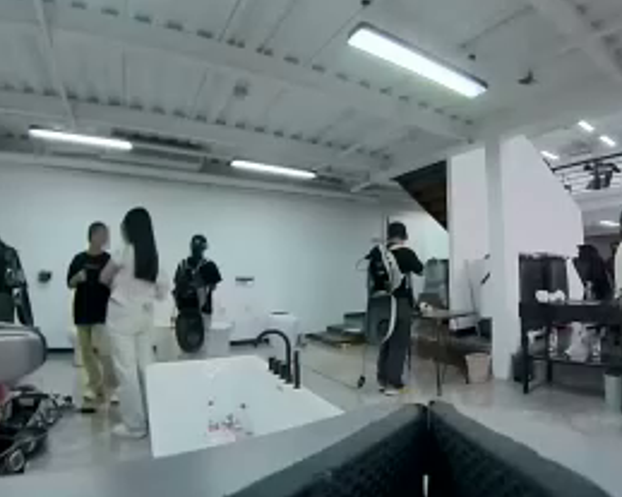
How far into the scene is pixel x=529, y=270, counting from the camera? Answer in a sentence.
The range from the camera to pixel x=529, y=270 is 374.9 centimetres.
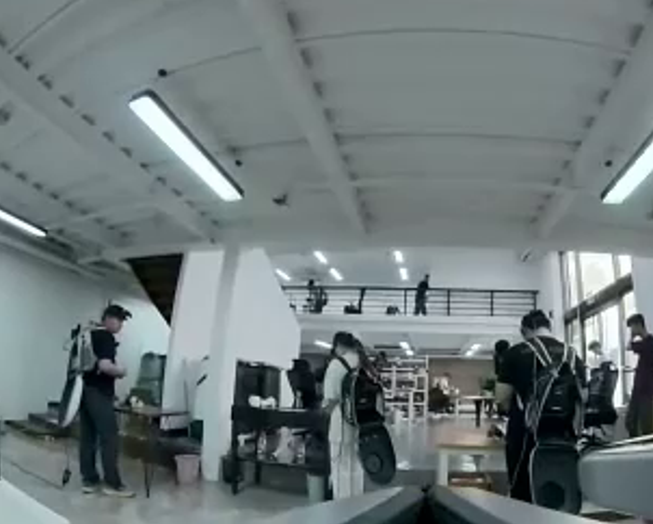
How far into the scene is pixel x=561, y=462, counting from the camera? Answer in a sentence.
The range from the camera to pixel x=561, y=462 is 122.3 centimetres.
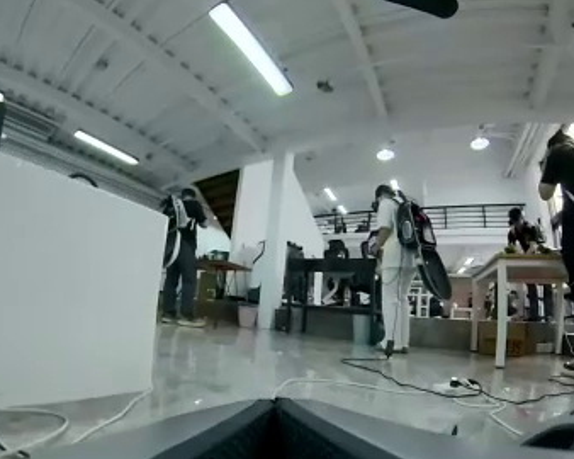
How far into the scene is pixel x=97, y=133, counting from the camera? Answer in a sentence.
The range from the camera to pixel x=97, y=133 is 358.4 centimetres.
